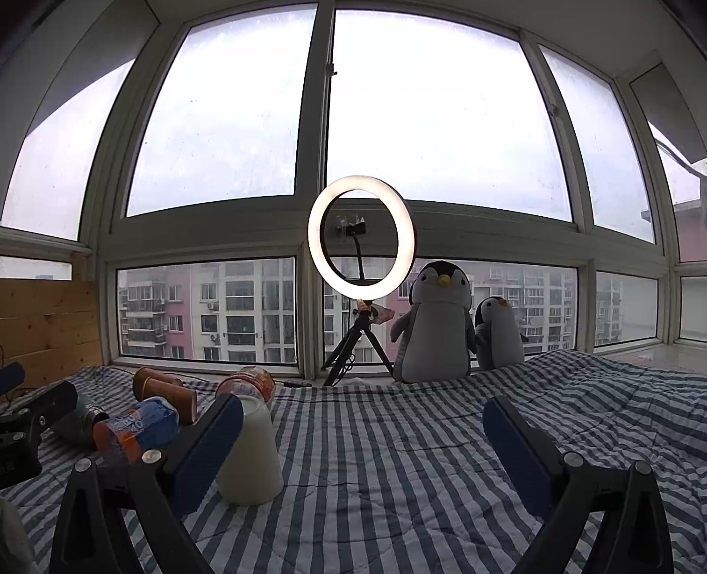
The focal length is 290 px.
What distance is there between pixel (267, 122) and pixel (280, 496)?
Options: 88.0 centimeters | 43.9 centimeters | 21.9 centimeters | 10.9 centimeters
88.0 centimeters
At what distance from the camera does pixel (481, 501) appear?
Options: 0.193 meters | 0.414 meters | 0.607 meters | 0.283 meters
0.193 meters
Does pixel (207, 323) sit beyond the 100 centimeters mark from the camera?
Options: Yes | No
No
